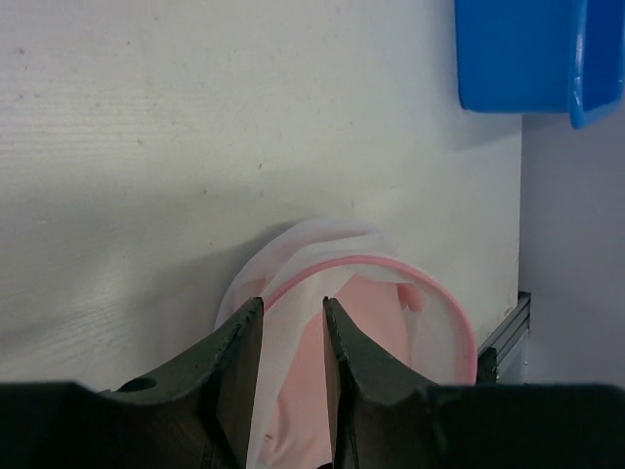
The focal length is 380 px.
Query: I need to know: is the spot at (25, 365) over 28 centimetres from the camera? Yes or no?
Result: No.
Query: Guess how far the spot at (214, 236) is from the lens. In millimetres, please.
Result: The depth is 227 millimetres.
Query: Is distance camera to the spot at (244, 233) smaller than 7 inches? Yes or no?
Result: No.
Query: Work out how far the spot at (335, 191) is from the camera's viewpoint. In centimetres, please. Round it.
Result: It's roughly 30 centimetres from the lens.
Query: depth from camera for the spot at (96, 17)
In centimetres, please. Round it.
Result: I'd say 17 centimetres.
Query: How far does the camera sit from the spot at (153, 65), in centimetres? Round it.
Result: 19 centimetres.
